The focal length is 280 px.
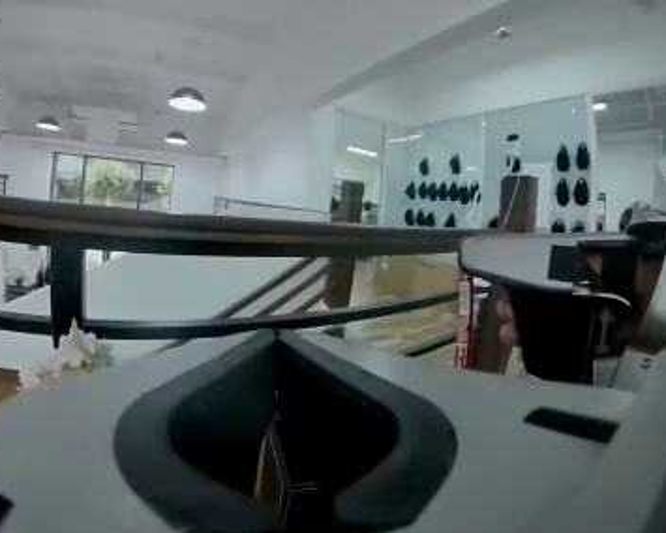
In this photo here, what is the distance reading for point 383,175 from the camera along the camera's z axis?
3873mm

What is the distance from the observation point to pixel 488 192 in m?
3.165

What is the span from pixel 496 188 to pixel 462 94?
125.2 centimetres

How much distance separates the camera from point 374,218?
394.9 cm

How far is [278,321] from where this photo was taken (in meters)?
0.643

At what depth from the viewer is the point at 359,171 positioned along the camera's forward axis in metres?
3.729

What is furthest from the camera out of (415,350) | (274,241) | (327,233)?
(415,350)

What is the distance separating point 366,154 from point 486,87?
1761 millimetres

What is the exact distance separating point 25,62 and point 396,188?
635.0 cm

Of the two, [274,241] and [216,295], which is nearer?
[274,241]

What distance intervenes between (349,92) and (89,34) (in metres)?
3.814

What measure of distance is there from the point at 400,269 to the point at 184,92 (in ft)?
11.986

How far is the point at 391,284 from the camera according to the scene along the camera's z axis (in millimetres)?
3879

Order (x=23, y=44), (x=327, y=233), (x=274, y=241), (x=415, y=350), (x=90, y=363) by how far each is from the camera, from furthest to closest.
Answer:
(x=23, y=44) > (x=415, y=350) > (x=327, y=233) > (x=274, y=241) > (x=90, y=363)

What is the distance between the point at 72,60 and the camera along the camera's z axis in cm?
240.1

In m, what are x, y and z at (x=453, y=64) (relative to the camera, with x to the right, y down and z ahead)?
(1.552, -2.262, 2.762)

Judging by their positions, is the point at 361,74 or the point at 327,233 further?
the point at 361,74

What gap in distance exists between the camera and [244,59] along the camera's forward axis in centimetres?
343.4

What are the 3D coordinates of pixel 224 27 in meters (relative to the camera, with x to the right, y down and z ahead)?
(-1.348, -3.158, 2.670)

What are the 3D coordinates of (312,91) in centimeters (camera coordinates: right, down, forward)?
(-15.6, -180.4, 254.9)

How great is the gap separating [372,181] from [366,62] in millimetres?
2004

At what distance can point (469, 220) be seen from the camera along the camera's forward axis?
3.397 metres

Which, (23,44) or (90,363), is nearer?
(90,363)
